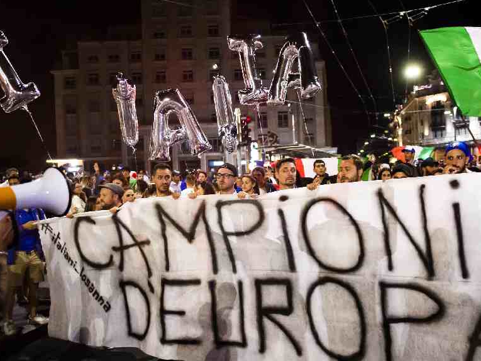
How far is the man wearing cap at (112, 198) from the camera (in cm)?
514.5
